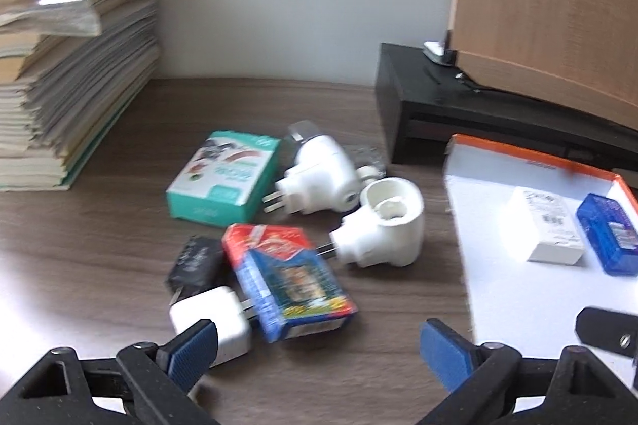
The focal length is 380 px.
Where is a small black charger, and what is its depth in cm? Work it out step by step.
Position in the image: (195, 262)
Edges: (168, 275), (226, 254)
Span in the image = √((226 − 168)² + (275 − 254)²) = 62 px
Actual span ≈ 4.5 cm
Depth = focal length × actual span / span in the image = 380 × 4.5 / 62 = 27.6 cm
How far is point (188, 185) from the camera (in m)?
0.304
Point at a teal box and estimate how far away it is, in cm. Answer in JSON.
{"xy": [221, 181], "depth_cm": 30.9}
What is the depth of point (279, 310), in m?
0.220
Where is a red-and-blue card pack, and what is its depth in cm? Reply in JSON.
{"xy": [287, 277], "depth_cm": 24.7}
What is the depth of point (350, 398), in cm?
22.2
